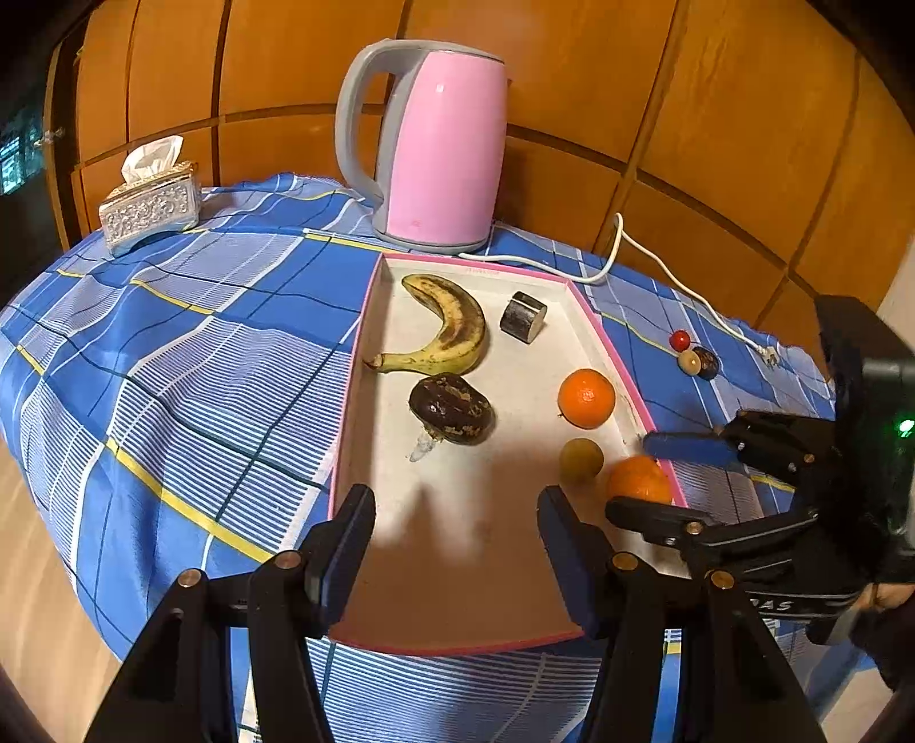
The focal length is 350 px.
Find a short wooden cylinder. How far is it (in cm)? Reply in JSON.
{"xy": [524, 316], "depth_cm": 26.3}
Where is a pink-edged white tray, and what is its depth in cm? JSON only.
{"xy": [366, 355], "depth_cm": 22.7}
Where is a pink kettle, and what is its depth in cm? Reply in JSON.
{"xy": [441, 149], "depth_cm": 28.3}
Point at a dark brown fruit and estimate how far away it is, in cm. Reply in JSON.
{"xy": [452, 409], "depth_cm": 18.1}
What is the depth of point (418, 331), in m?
0.270
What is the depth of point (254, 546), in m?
0.141
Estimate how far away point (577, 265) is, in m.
0.439
